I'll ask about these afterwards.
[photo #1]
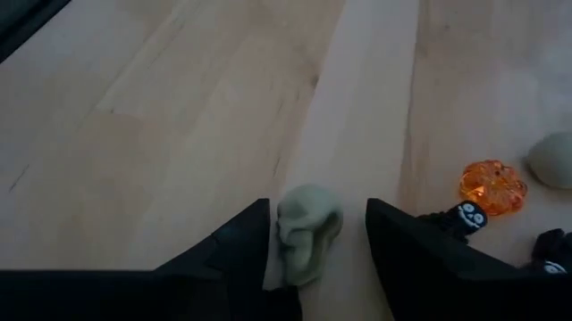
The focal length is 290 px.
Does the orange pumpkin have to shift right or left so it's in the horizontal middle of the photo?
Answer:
left
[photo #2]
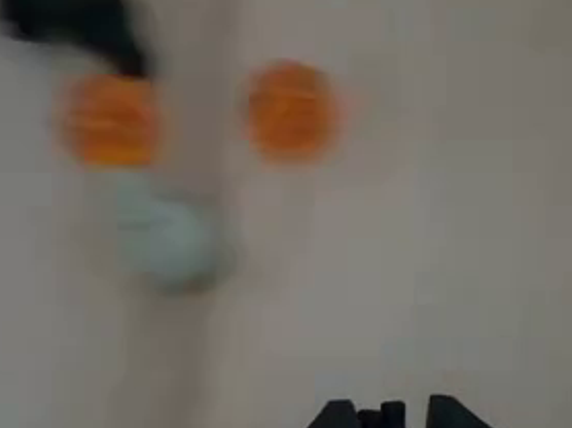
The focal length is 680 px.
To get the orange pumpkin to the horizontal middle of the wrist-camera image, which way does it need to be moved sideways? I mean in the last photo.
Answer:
right
